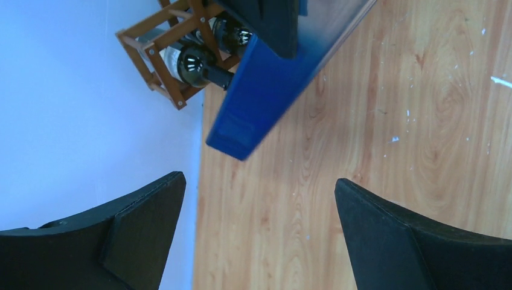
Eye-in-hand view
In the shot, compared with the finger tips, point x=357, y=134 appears higher.
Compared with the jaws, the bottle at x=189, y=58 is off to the left.
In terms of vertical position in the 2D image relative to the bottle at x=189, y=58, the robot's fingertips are further down.
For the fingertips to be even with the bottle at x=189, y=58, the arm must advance 30.9 cm.
